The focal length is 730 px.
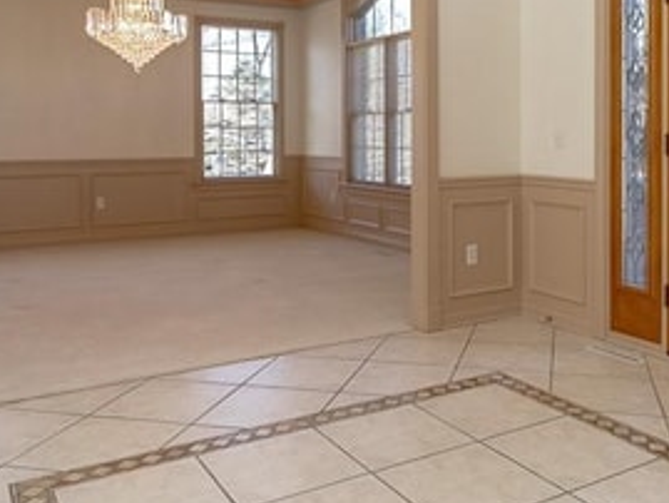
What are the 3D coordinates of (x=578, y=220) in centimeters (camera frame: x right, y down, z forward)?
(139, -18, 402)

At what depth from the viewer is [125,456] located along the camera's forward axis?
9.08 ft

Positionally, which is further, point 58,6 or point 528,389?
point 58,6

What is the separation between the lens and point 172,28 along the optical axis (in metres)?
6.06

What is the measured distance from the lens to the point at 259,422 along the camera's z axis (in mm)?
3026

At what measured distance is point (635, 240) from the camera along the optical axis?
3.74 metres

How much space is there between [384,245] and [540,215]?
3.45m

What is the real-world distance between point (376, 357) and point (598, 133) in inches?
65.9

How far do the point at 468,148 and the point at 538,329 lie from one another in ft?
3.65

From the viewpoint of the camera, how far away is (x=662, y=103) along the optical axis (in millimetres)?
3416

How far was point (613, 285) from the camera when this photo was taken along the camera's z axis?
3.86 metres

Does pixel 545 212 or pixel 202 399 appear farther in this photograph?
pixel 545 212

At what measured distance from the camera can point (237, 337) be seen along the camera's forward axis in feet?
14.0

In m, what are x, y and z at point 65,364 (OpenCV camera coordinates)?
(-1.28, 0.52, 3.86)

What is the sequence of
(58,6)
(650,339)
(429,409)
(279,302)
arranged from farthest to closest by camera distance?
(58,6)
(279,302)
(650,339)
(429,409)

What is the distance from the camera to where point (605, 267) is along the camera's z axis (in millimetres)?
3868

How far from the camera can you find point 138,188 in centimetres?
841

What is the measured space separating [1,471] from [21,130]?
5890mm

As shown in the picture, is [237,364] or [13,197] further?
[13,197]

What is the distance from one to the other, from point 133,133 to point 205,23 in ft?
4.92

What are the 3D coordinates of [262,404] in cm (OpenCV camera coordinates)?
(-28, 61, 321)

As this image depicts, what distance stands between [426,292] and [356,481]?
5.87ft

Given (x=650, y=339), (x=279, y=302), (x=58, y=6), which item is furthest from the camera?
(x=58, y=6)
